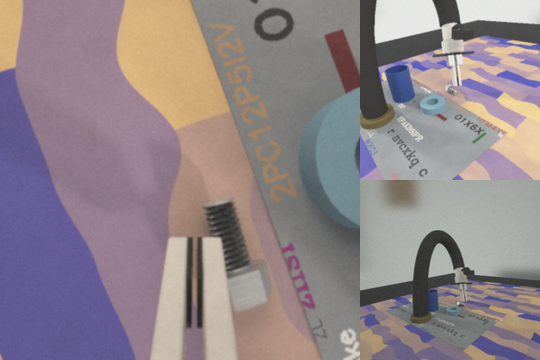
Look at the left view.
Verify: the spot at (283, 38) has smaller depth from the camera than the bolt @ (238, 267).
No.
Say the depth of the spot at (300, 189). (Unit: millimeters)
168 mm.
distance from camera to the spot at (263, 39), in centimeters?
17.1 cm.
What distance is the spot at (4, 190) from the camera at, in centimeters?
15.9 cm.
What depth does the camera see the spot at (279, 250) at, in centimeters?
16.6 cm.
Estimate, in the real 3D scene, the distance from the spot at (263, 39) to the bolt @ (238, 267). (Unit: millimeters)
114 mm.
